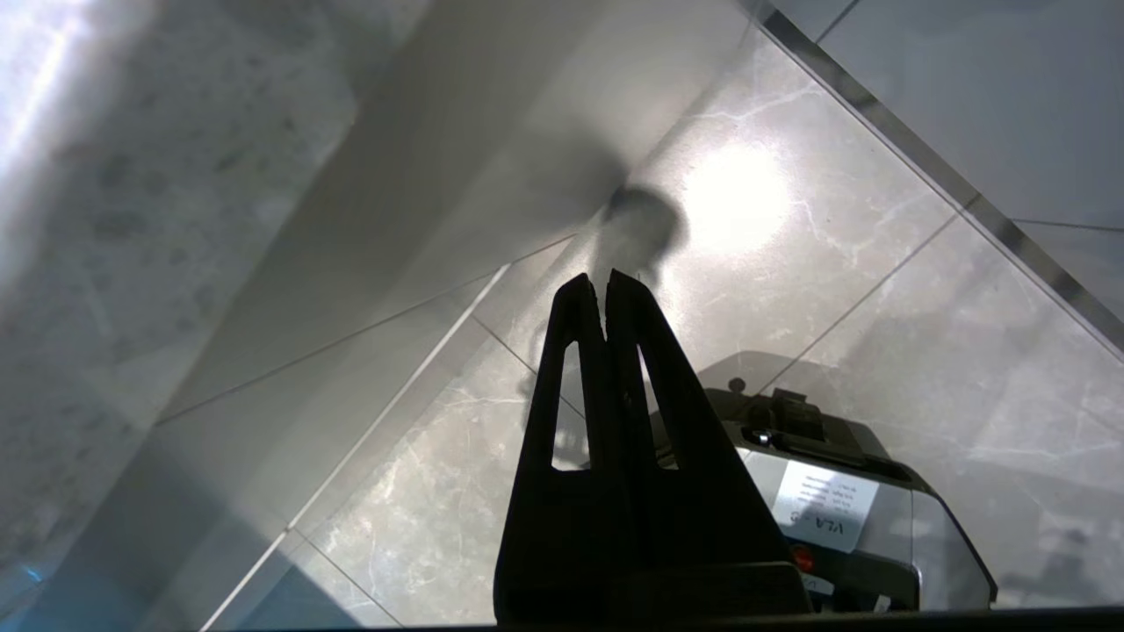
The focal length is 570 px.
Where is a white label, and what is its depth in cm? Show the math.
Pixel: (825, 499)
Edges: (777, 494), (865, 518)
Size in pixels = √((865 - 777)² + (518 - 494)²) = 91 px
True size ≈ 10.4 cm
Distance = focal length · true size / size in pixels = 570 · 10.4 / 91 = 65.1 cm
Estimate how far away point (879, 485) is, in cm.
64.5
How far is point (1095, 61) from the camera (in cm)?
35.8
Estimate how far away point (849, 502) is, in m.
0.658
